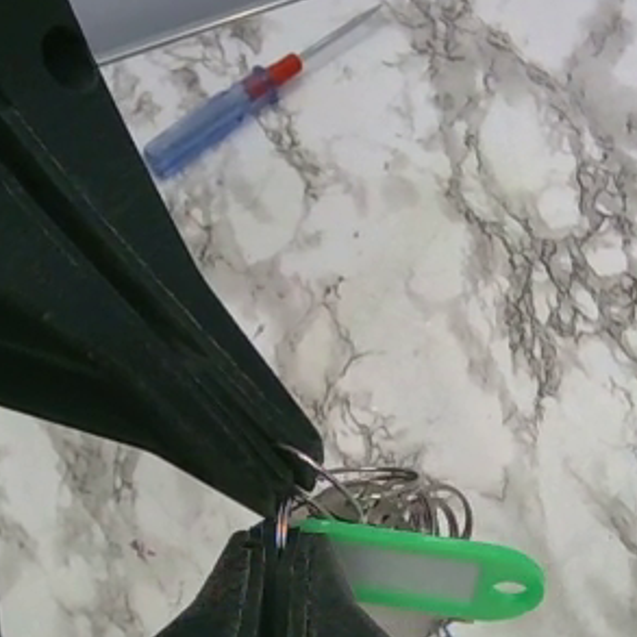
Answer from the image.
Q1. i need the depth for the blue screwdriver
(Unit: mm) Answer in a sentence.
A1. It's 536 mm away.

